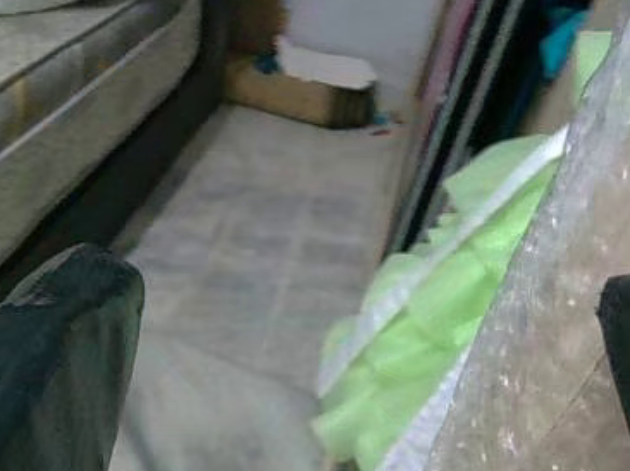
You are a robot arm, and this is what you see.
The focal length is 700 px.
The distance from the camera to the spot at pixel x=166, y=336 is 111.7 centimeters.
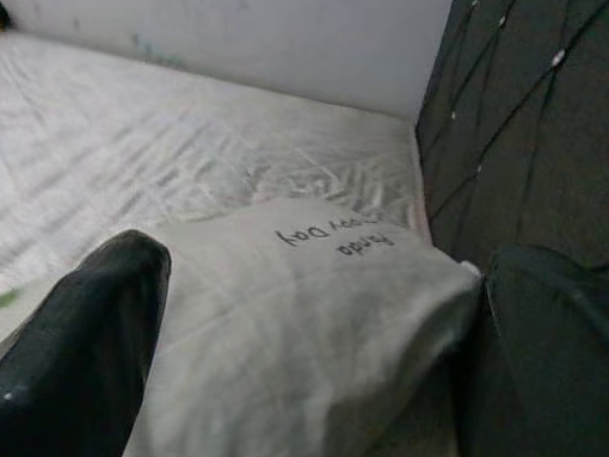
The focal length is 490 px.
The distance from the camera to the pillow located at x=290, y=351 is 37.4 centimeters.
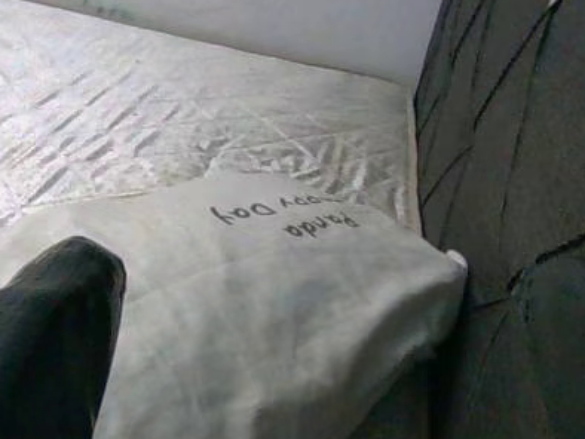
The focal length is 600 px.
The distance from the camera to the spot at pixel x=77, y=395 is 7.8 centimeters.
